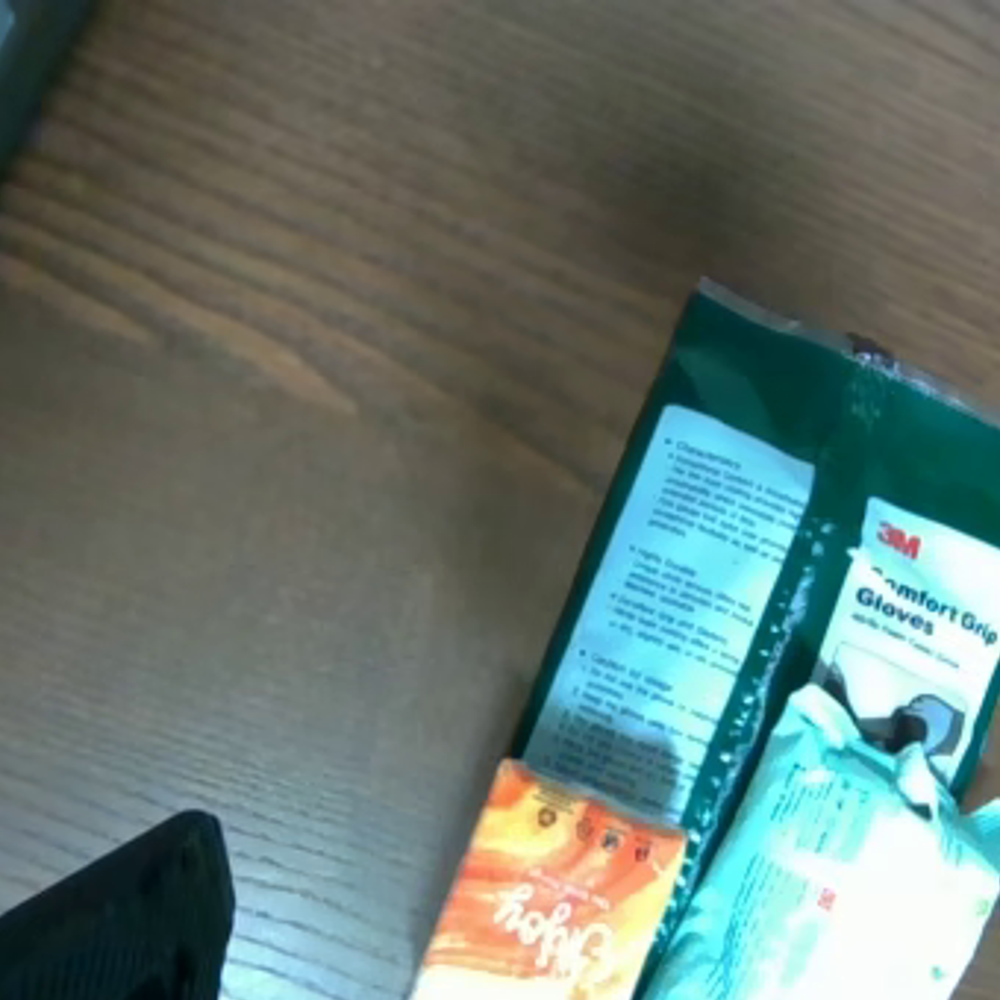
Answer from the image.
* **the pale green wipes packet at pixel column 845, row 901 lateral side relative to the gripper:** right
* **distance from fingertips to the orange packet at pixel column 569, row 866:** 148 mm
* **Wrist-cam up/down from the gripper axis toward the pale green wipes packet at pixel column 845, row 901:** down
* **fingertip plane to the pale green wipes packet at pixel column 845, row 901:** 110 mm
